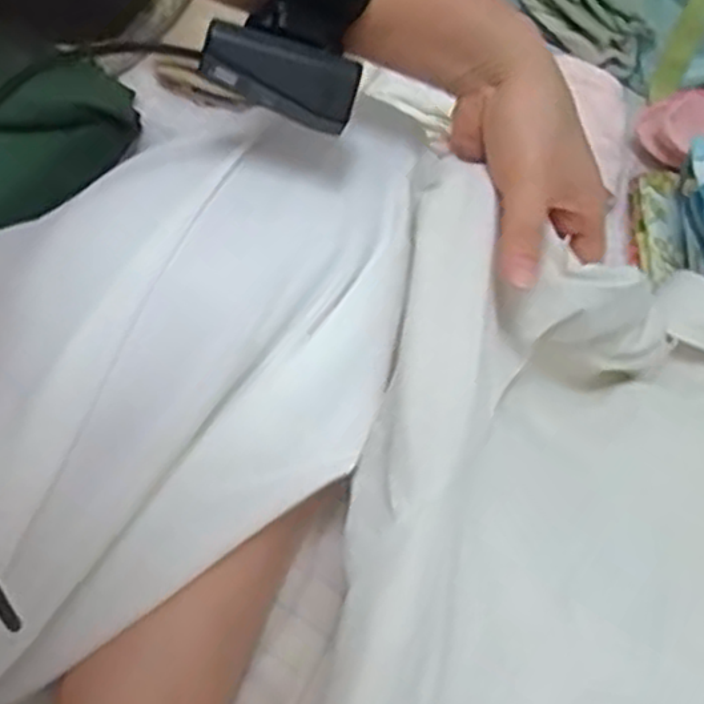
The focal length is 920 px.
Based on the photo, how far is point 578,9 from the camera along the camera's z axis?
65.2 cm

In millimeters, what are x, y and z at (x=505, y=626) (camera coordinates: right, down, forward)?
(66, 114, 406)

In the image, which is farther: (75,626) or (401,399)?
(75,626)

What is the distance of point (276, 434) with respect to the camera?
44.1 cm

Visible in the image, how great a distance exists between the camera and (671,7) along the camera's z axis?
28.38 inches

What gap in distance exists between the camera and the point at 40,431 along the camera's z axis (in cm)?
42.6

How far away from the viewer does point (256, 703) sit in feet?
1.545

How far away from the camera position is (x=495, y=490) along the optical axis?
0.421 meters

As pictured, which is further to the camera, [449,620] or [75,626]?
[75,626]

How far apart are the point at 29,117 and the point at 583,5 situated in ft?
1.326

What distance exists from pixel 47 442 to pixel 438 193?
208 mm

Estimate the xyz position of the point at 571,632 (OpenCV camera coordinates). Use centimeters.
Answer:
(9.9, 12.3, 42.5)

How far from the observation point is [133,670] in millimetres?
441

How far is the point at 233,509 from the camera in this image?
0.445 m

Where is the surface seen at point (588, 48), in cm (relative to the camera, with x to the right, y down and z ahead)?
(18.1, -23.1, 66.6)

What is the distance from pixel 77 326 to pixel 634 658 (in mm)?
298

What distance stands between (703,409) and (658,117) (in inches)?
9.51

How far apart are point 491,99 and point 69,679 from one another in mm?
325

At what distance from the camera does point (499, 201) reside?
1.365ft

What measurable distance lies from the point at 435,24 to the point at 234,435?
21.3 centimetres
